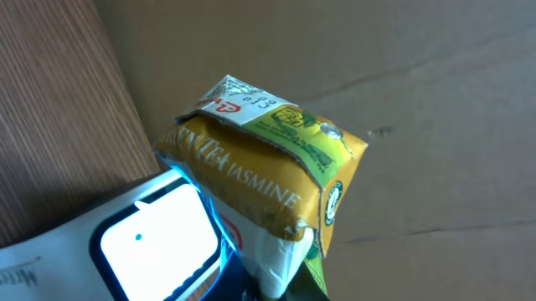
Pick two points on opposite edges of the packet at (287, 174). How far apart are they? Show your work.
Actual size ~ 4.3 cm
Endpoints: (219, 226), (345, 132)
Apparent size = sqrt((345 - 219)**2 + (226 - 132)**2) = 157 px
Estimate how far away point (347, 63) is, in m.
0.230
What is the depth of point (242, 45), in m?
0.255
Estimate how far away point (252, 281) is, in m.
0.062
